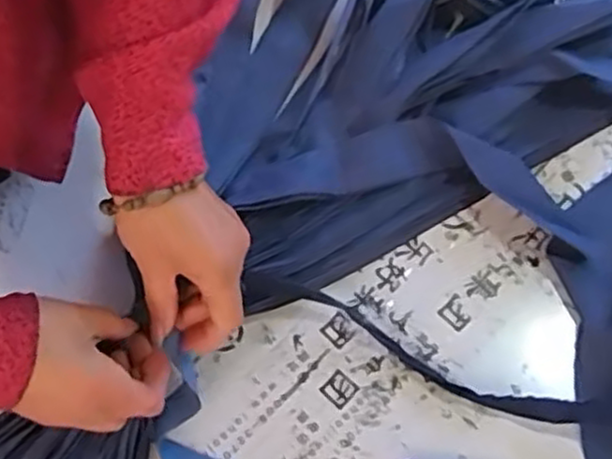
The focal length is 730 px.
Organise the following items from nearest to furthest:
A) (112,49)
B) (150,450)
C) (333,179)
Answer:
(112,49)
(150,450)
(333,179)

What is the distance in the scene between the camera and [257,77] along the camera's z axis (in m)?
0.607

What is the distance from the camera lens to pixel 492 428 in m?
0.525

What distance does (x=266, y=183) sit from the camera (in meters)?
0.545

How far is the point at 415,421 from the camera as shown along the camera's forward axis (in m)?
0.524

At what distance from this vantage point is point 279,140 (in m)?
0.570

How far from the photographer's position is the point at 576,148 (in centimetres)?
61.2

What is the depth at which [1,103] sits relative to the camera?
0.420 m

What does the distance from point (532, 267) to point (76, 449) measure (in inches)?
14.00

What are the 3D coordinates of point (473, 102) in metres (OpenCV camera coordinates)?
(0.127, -0.097, 0.587)

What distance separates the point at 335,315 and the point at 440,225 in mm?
109

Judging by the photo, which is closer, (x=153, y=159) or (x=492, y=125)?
(x=153, y=159)

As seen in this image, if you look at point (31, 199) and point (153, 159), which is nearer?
point (153, 159)

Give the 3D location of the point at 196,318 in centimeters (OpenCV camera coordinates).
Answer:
(-7.1, 5.8, 46.4)

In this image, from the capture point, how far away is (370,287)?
55.5 centimetres

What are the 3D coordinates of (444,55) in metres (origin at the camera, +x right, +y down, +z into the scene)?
(0.102, -0.130, 0.572)

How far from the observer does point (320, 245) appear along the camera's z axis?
0.538 m

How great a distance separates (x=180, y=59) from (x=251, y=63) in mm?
229

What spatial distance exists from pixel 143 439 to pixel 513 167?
339mm

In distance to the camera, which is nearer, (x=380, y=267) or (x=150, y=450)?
(x=150, y=450)

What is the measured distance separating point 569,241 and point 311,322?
7.79 inches

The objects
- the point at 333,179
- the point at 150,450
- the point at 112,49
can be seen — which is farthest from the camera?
the point at 333,179

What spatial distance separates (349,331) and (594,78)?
0.267m
